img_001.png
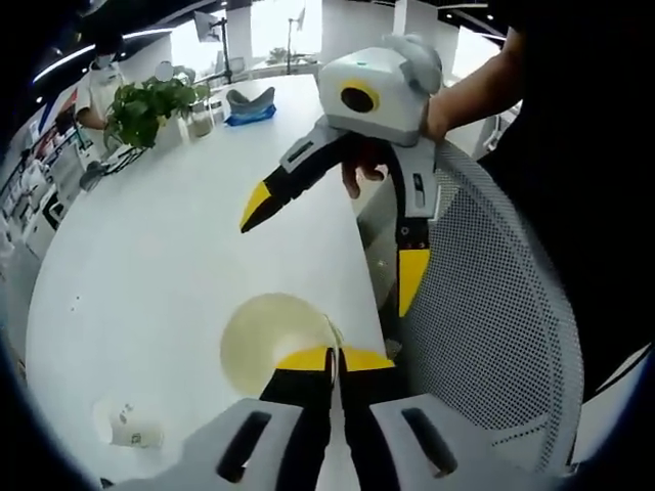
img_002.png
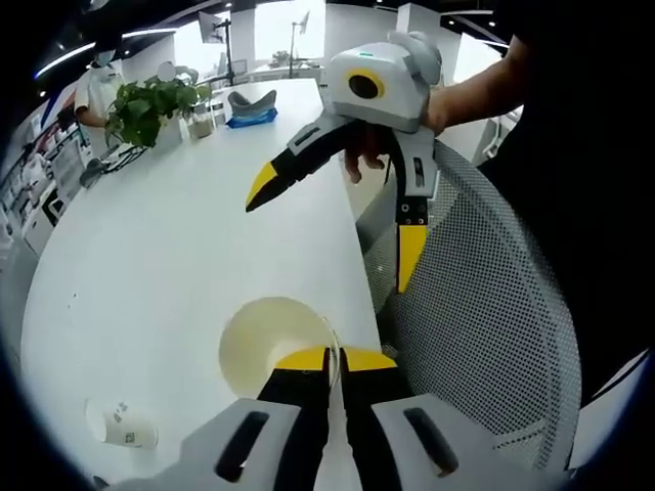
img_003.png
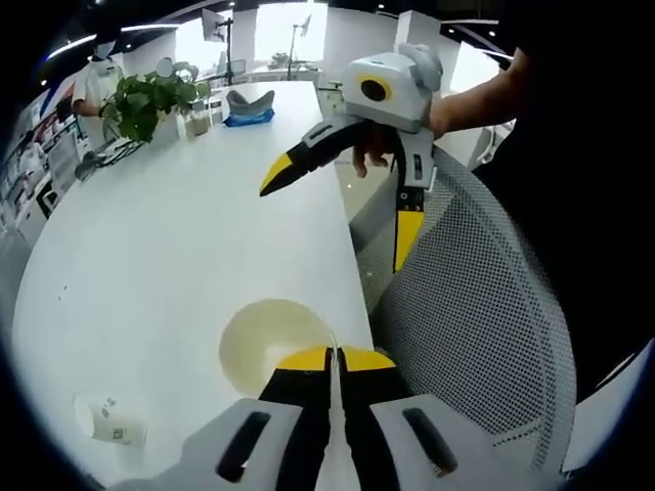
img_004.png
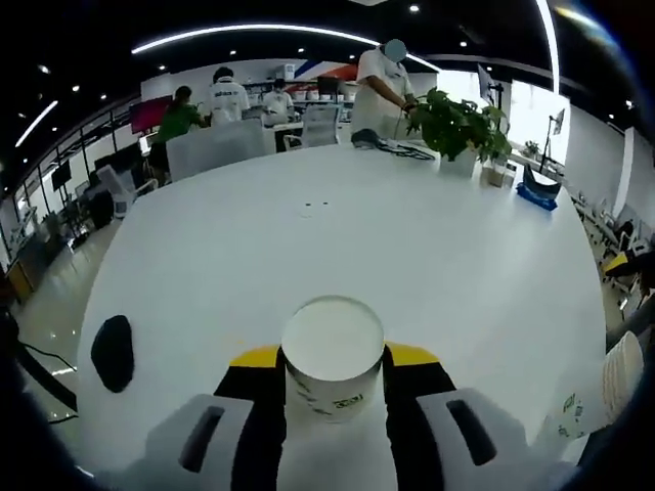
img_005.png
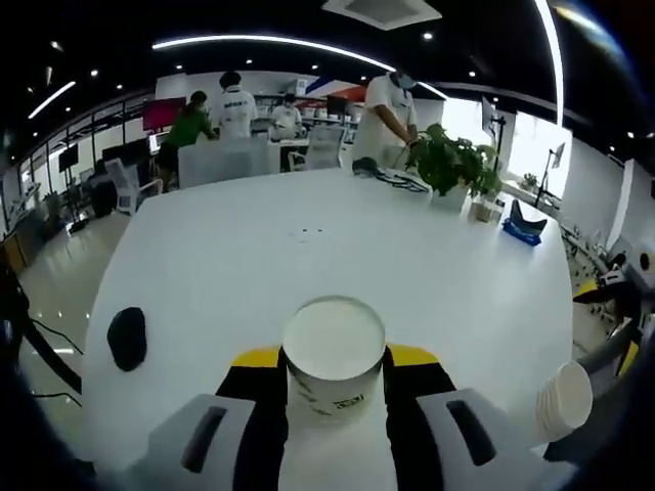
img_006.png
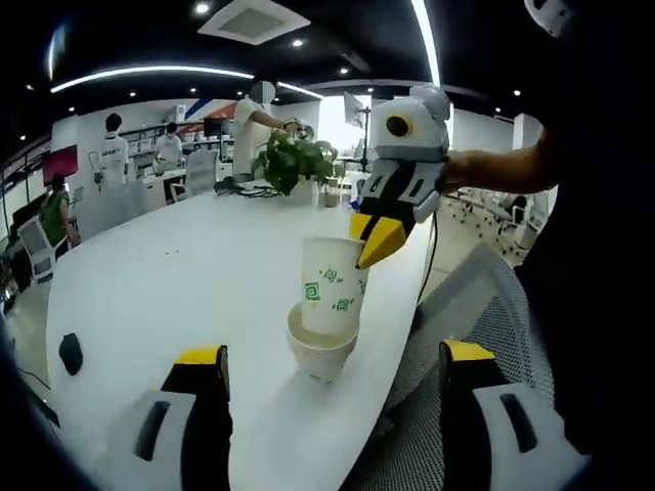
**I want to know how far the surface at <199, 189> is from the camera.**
About 207.7 cm from the camera.

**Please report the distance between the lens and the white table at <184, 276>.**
Approximately 40.4 cm.

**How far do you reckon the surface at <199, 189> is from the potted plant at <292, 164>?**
roughly 191.3 cm

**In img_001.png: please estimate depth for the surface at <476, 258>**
Roughly 19.5 cm.

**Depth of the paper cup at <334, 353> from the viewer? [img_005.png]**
Looks like 8.9 cm.

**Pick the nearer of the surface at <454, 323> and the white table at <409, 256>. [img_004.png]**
The surface at <454, 323> is the nearer one.

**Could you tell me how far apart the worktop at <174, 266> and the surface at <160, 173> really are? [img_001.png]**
roughly 37.2 cm

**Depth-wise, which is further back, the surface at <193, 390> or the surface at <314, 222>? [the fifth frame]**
The surface at <314, 222> is the more distant one.

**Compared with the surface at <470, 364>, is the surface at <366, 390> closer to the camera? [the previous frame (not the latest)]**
yep

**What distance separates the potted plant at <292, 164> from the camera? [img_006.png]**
The camera is 77.6 cm from the potted plant at <292, 164>.

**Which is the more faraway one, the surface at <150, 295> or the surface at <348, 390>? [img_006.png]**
The surface at <150, 295> is more distant.

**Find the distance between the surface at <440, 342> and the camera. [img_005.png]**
24.2 cm, roughly.

